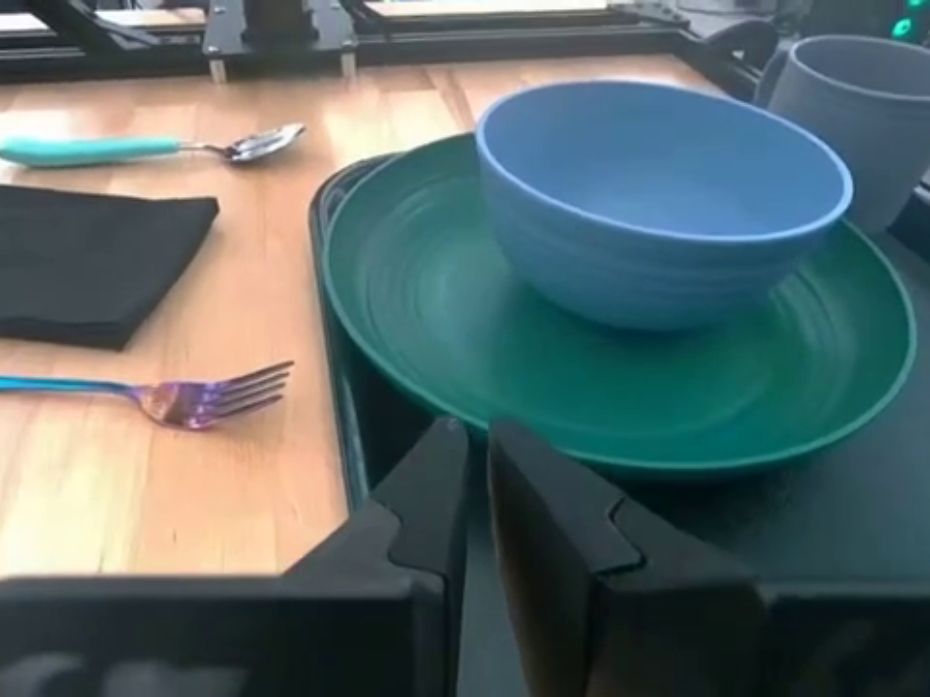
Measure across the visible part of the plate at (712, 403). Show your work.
Actual size ≈ 22.5 cm
Edges: (323, 252), (898, 389)
Size in pixels = √((898 − 323)² + (389 − 252)²) = 591 px
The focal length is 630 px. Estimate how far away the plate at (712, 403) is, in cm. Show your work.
Distance = focal length × actual size / size in pixels = 630 × 22.5 / 591 = 24.0 cm
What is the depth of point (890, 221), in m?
0.338
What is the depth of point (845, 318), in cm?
26.8
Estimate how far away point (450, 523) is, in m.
0.069
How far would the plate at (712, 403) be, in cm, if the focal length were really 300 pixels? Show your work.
Distance = focal length × actual size / size in pixels = 300 × 22.5 / 591 = 11.4 cm
